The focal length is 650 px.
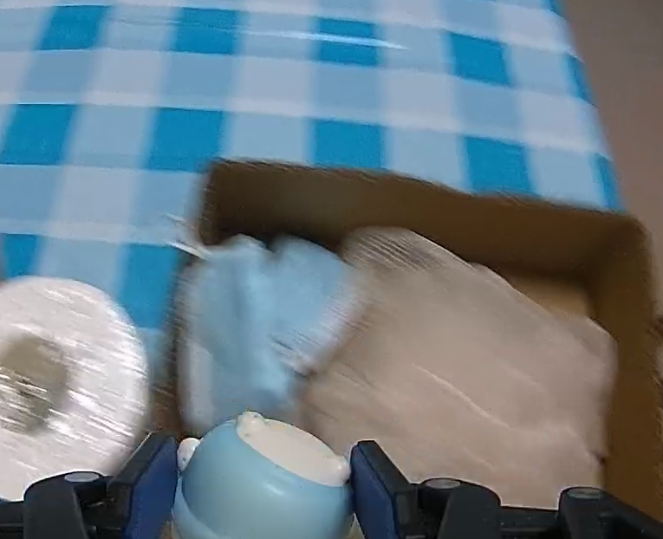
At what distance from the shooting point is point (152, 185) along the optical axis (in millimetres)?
396

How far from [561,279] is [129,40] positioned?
1.155ft

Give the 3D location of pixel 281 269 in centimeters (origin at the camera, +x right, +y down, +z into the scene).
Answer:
(-2.5, 0.0, 32.6)

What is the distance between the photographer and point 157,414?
25.7 cm

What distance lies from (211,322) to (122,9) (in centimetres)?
32.5

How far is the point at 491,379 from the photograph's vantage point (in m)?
0.226

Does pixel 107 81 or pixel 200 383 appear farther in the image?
pixel 107 81

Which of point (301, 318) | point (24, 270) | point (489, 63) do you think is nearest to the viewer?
point (301, 318)

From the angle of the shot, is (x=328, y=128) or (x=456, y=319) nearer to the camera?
(x=456, y=319)

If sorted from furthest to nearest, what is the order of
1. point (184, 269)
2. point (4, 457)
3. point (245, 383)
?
point (184, 269) → point (245, 383) → point (4, 457)

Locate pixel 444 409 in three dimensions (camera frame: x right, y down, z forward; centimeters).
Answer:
(4.1, 4.9, 22.4)

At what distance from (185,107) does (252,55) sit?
70 millimetres

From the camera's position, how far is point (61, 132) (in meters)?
0.407

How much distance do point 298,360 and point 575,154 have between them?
28.3cm

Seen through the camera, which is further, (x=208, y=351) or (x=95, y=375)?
(x=208, y=351)

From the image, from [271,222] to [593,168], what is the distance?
25.4 cm

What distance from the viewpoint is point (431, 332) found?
9.55 inches

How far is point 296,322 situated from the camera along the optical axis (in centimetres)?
30.9

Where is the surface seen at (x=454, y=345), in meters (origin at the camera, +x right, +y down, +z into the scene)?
(0.046, 0.028, 0.237)

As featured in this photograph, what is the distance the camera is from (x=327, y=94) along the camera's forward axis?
0.448 metres

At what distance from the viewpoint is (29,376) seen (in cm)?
23.6

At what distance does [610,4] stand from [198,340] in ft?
6.462

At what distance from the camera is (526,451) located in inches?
8.54
